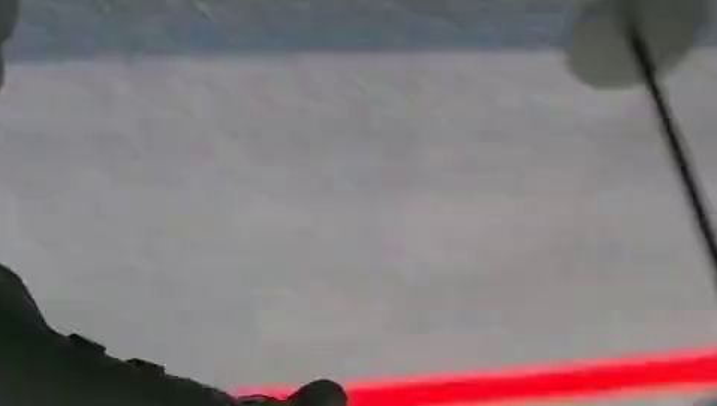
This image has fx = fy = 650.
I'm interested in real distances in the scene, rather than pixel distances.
Judging from the image, how far is the point at x=223, y=9 from the point at x=716, y=147?
Answer: 1.28 m
Estimate the camera's range to the point at x=223, y=9.
Answer: 1.07 m
Tell me the distance from the camera to the point at x=716, y=147.
Answer: 1.63 m
the depth at the point at x=665, y=186?
Answer: 1.68 m
Camera-to-point at x=283, y=116 range?
Answer: 1.29 m
Do you think the point at x=398, y=105 or the point at x=556, y=189 is closer to the camera?
Answer: The point at x=398, y=105
